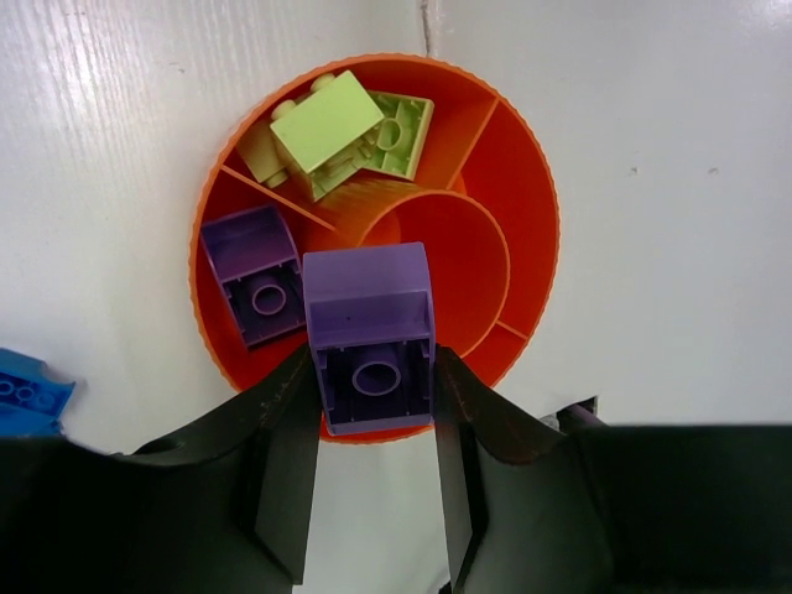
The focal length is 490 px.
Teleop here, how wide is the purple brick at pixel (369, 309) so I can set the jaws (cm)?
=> 3.1cm.
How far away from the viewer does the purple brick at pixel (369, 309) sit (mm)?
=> 123mm.
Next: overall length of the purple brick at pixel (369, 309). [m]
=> 0.053m.
